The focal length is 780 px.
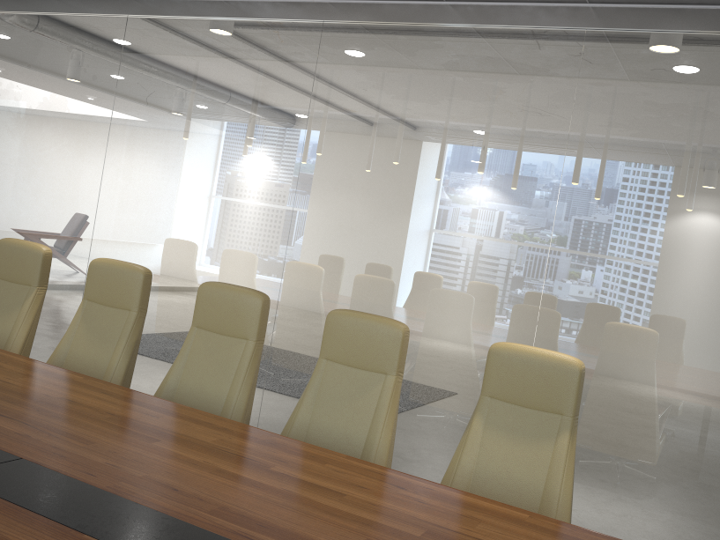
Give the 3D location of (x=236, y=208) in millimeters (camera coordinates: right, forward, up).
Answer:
(-986, 6243, 494)

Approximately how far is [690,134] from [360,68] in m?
2.37

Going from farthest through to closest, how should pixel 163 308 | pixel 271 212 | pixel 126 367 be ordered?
pixel 163 308 → pixel 271 212 → pixel 126 367

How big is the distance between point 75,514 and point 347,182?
12.9ft

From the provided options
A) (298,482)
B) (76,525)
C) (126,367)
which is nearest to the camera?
(76,525)

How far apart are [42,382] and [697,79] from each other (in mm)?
4065

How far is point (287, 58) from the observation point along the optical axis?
19.9 ft

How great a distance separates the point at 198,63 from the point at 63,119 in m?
1.56

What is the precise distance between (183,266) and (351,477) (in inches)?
155

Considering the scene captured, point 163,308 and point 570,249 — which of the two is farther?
point 163,308

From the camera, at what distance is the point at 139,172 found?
6700mm

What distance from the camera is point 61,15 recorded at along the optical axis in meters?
7.19

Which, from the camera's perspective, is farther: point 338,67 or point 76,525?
point 338,67

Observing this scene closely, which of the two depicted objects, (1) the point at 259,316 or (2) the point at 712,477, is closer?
(1) the point at 259,316

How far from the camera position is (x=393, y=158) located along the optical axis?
18.5 ft

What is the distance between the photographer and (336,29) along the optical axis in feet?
19.3

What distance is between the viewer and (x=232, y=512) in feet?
7.74

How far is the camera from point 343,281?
5.80 m

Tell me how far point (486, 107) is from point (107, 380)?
3.03m

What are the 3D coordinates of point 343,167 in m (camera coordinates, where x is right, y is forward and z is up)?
(-0.13, 5.83, 0.77)

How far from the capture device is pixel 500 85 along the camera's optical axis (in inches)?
209

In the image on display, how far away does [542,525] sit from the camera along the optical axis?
269 cm

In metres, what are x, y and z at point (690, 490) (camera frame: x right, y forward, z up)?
(1.98, 4.71, -1.32)
